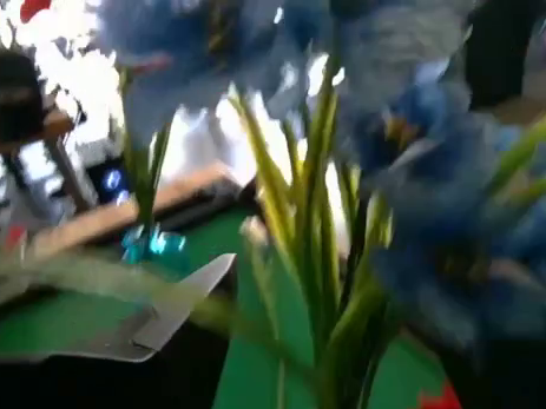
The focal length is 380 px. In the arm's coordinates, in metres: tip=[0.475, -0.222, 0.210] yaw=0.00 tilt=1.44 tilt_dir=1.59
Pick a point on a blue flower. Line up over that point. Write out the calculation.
Blue flower: pixel (189, 45)
Where the gripper would land: (337, 273)
Gap right in the picture ≈ -0.027 m
Gap up in the picture ≈ 0.006 m
Picture right, in the arm's axes = (cos(yaw), sin(yaw)) = (cos(0.00), sin(0.00)) = (1.000, 0.000)
Picture up, in the arm's axes = (-sin(yaw), cos(yaw)) = (0.000, 1.000)
Move = gap right · picture right + gap up · picture up = -0.027 · (1.000, 0.000) + 0.006 · (0.000, 1.000) = (-0.027, 0.006) m
Target = tip + move = (0.475, -0.222) + (-0.027, 0.006) = (0.448, -0.216) m
Length of the move = √((-0.027)² + 0.006²) = 0.028 m
Already lined up (within 0.02 m)? 0.028 ≥ 0.02, so no
